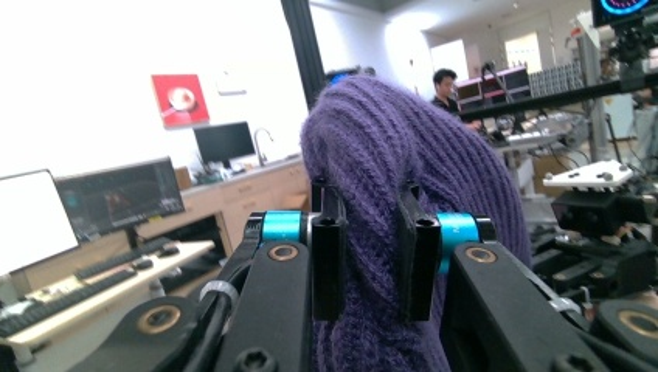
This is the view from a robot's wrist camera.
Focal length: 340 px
What is the depth separation between pixel 621,236 and pixel 221,250, the farther of the two (centimetres)?
Answer:
Pixel 221,250 is farther from the camera than pixel 621,236 by 267.7 centimetres.
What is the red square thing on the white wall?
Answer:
It is a picture hung on the wall.
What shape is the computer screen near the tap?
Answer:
Rectangular
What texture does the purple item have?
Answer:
Fuzzy, ribbed knit
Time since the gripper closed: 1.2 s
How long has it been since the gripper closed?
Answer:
It has been 1.2 seconds since the gripper closed.
Which has the larger distance to the camera, pixel 346,42 or pixel 300,330?
Answer:
Between pixel 300,330 and pixel 346,42, the one that lies farther from the camera is pixel 346,42.
Find the depth of pixel 537,303. I need it in centimetres.
Answer:
The distance between the camera and pixel 537,303 comes out to 5.8 centimetres.
What's the depth of the knit near 373,256 in this frame (centimetres)?
Answer:
In camera coordinates, the knit near 373,256 has a depth of 9.0 centimetres.
